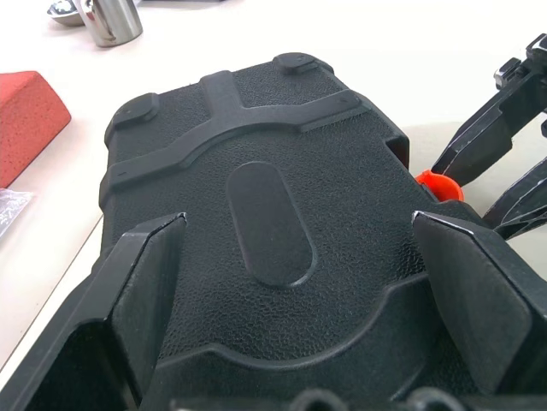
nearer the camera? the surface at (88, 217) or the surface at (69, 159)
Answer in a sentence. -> Of the surface at (69, 159) and the surface at (88, 217), the one nearer the lens is the surface at (88, 217).
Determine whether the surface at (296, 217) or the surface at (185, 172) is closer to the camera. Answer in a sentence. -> For the surface at (296, 217) versus the surface at (185, 172), closer to the camera is the surface at (296, 217).
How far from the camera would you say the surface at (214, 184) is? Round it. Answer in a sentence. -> The range from the camera to the surface at (214, 184) is 6 inches.
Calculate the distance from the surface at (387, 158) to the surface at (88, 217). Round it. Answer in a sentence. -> The vector from the surface at (387, 158) to the surface at (88, 217) has a length of 7 inches.
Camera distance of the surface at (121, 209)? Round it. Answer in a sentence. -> The camera is separated from the surface at (121, 209) by 6 inches.
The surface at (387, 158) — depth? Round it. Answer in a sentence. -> From the lens, the surface at (387, 158) is about 6 inches away.
